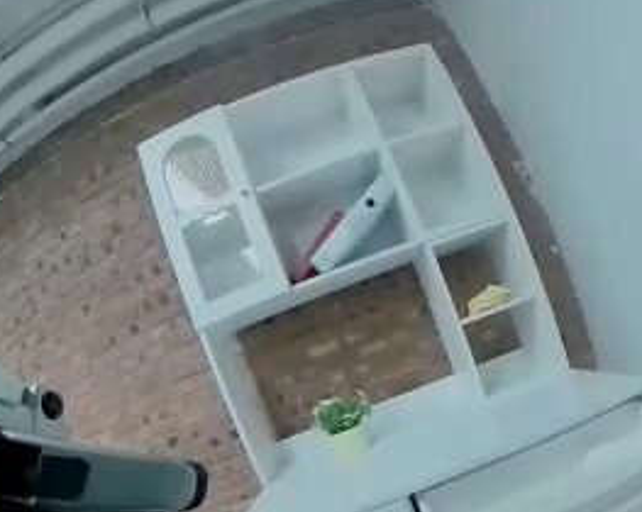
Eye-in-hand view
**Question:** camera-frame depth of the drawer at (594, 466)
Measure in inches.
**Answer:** 21.5 in.

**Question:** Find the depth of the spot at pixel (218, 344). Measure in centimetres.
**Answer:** 112.9 cm.

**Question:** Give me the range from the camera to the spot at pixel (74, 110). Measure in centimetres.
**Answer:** 170.1 cm.

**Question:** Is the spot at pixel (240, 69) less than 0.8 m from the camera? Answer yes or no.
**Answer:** No.

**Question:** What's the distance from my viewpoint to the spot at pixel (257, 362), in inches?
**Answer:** 52.0 in.

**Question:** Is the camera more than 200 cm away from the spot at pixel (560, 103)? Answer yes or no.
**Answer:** No.

